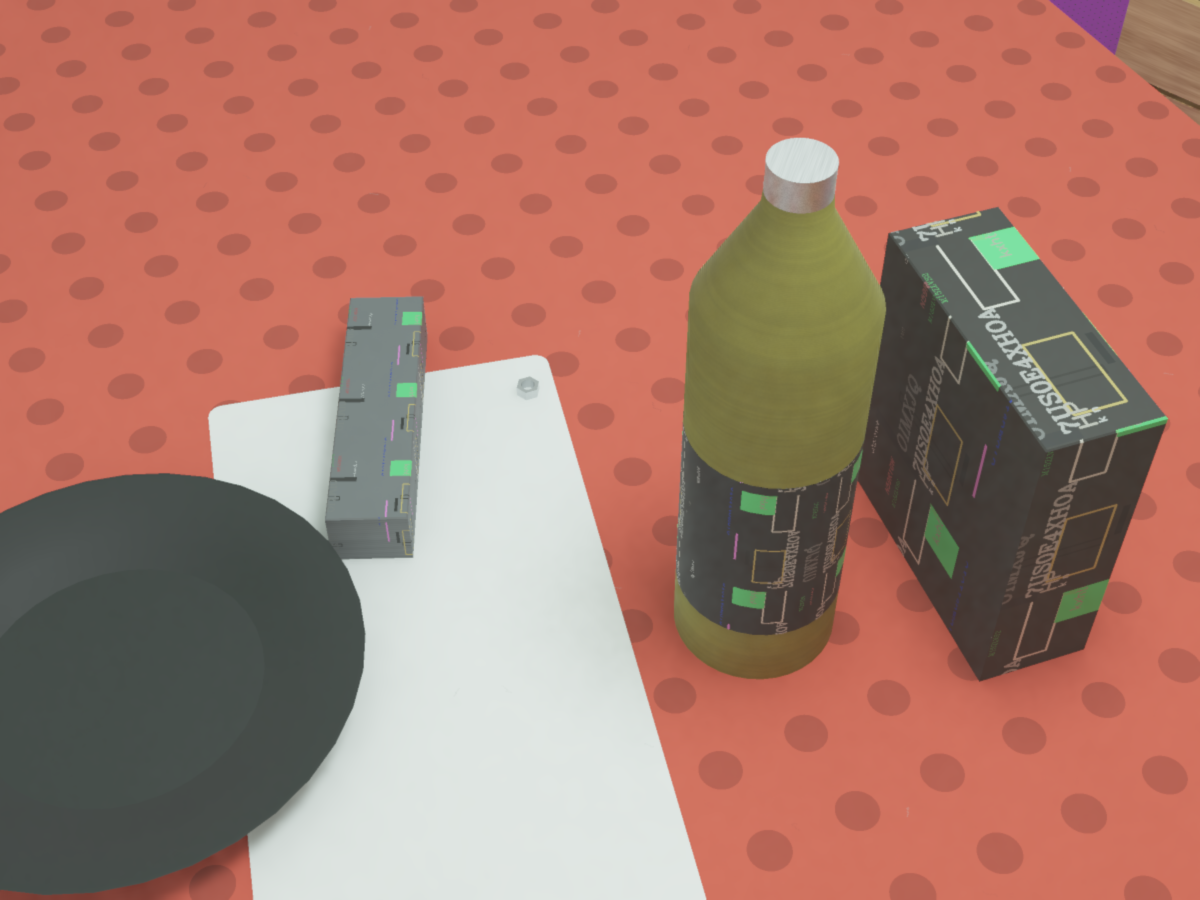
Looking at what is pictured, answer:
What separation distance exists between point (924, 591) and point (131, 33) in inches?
30.58

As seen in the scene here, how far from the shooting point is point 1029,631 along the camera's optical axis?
0.857m

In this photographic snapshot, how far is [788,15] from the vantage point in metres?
1.306

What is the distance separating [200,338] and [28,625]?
23.7 cm

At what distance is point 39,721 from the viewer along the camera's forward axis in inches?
33.81

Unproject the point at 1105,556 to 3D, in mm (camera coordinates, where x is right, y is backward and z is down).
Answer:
(254, -828, 53)

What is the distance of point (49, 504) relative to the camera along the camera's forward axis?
937 millimetres

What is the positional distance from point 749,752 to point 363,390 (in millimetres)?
315

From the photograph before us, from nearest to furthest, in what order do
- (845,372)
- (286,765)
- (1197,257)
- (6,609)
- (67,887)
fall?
(845,372) < (67,887) < (286,765) < (6,609) < (1197,257)

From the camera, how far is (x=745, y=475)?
76.4 centimetres

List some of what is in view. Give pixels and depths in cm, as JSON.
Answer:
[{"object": "box", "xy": [1001, 441], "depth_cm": 78.3}]

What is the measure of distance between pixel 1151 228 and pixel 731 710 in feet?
1.630

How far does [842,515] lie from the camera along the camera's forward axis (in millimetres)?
805

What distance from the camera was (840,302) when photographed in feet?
2.311

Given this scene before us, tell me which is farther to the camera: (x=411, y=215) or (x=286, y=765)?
(x=411, y=215)

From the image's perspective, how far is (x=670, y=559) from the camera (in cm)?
93.6

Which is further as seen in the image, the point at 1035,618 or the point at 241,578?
the point at 241,578

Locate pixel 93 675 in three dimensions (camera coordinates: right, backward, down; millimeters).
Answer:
(-270, -878, 120)
